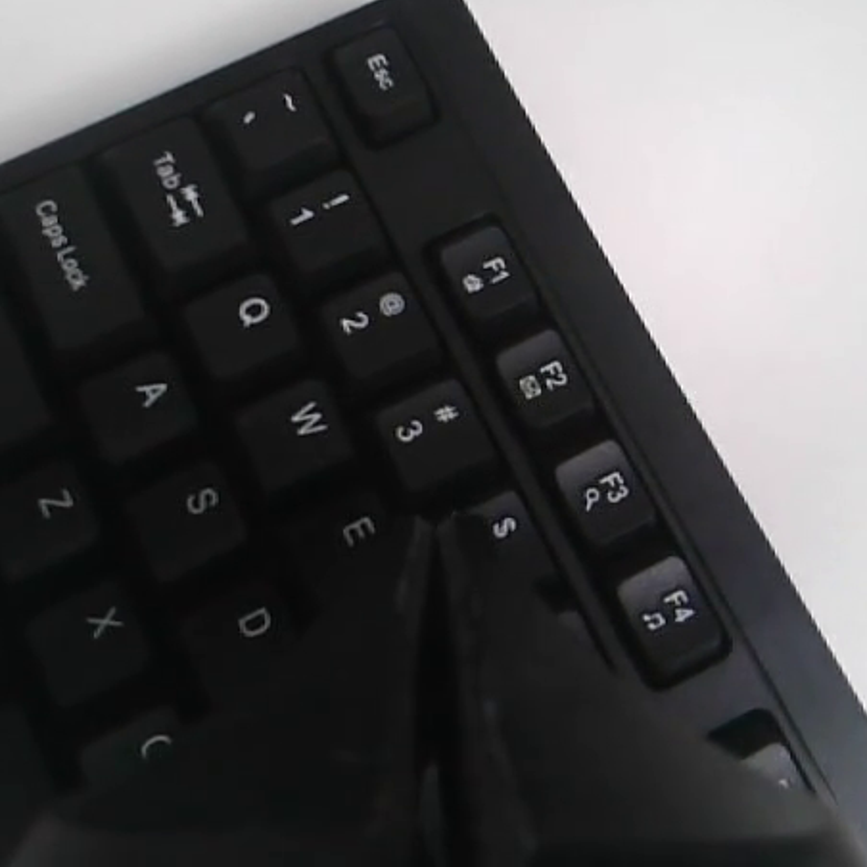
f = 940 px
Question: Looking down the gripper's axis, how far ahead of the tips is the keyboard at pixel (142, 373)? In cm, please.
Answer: Approximately 3.4 cm

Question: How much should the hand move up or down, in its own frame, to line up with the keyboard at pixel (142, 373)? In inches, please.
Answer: Up: 0.9 in

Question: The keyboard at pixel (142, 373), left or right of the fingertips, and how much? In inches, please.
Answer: Left: 1.7 in

